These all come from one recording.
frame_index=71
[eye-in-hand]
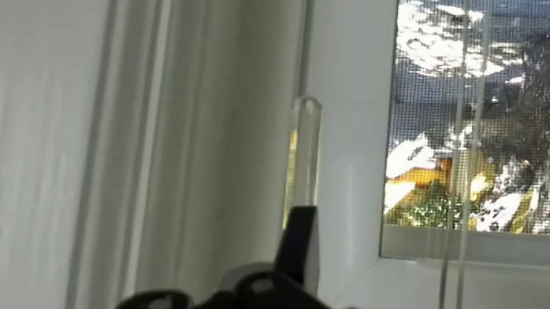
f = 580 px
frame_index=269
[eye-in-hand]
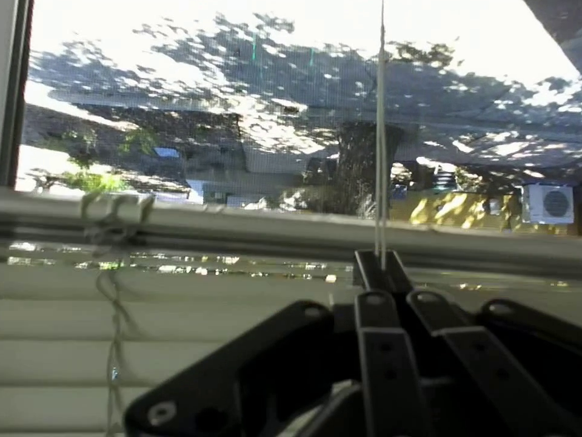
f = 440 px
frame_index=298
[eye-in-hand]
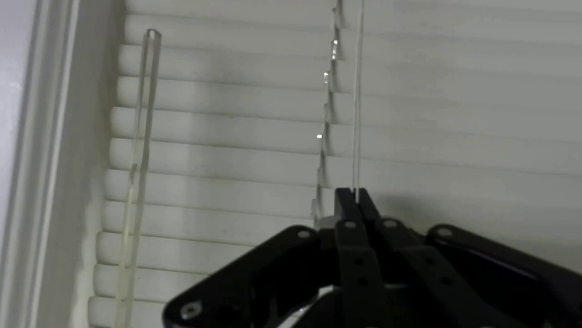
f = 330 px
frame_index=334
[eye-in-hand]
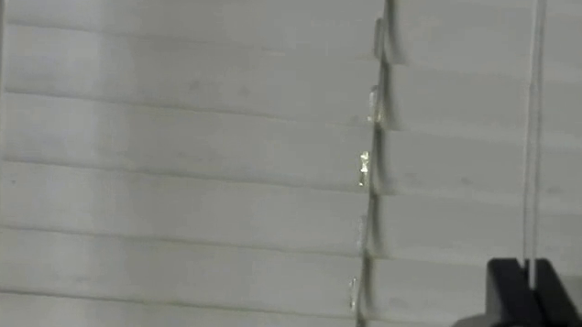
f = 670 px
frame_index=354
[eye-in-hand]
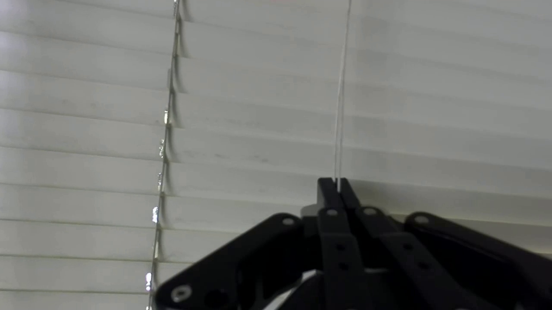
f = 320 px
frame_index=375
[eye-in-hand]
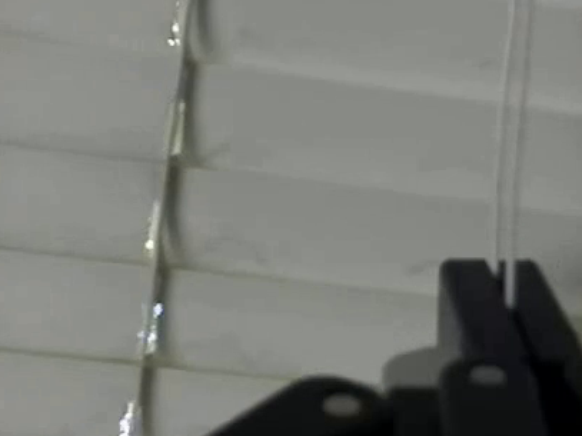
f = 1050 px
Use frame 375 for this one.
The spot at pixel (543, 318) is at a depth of 145mm.
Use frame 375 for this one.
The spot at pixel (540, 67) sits 189mm from the camera.
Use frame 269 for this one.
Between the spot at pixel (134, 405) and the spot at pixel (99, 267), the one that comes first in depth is the spot at pixel (134, 405).
